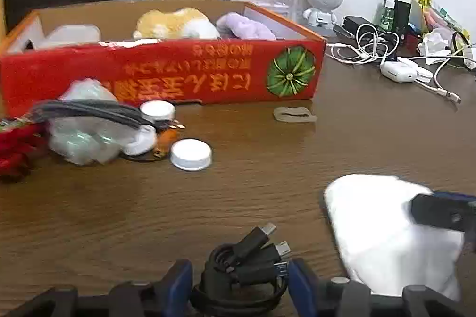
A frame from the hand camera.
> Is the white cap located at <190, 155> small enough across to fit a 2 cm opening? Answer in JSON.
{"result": false}
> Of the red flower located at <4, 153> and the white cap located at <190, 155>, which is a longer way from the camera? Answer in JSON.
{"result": "white cap"}
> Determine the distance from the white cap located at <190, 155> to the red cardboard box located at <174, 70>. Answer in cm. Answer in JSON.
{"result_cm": 9.8}
